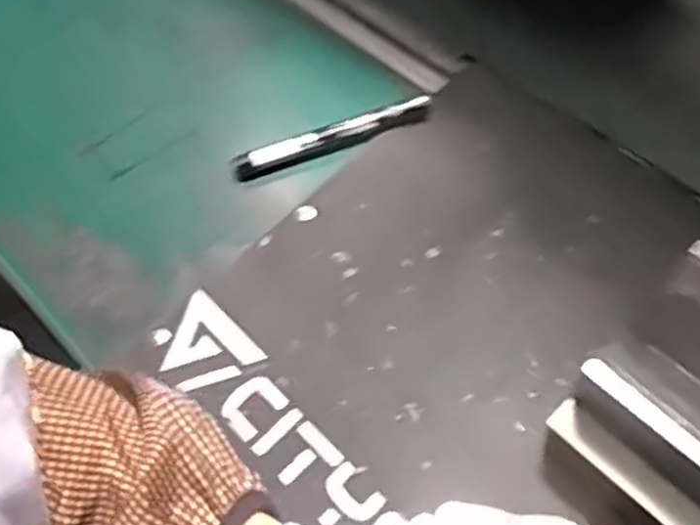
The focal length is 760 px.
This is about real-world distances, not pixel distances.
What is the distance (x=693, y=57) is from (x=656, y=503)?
338 mm

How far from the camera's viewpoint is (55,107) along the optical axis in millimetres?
632

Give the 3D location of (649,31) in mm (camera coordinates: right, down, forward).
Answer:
(230, -177, 554)

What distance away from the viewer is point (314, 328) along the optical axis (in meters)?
0.478

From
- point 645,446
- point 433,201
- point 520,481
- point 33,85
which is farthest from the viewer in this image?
point 33,85

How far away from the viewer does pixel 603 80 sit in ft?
1.764

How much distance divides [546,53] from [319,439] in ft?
1.096

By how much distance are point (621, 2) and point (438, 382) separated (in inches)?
13.47

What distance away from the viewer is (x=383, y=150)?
0.541 meters

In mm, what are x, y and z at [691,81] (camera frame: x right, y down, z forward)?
(249, -132, 525)

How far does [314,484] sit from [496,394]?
11.4 centimetres

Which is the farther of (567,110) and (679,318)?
(567,110)

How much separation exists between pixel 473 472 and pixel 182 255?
24.4 cm

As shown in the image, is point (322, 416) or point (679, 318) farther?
point (322, 416)

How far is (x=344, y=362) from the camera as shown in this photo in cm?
46.7

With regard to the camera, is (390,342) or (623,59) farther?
(623,59)

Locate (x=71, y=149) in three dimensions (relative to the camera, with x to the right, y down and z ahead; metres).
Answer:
(-0.211, -0.088, 0.604)

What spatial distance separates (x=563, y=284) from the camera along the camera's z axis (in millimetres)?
464

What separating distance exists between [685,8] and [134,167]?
440 mm

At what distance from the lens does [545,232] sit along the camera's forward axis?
0.486 meters

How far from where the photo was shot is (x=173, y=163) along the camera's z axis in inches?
22.33

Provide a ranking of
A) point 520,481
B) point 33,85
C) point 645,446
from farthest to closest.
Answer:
point 33,85, point 520,481, point 645,446

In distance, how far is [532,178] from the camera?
1.676ft
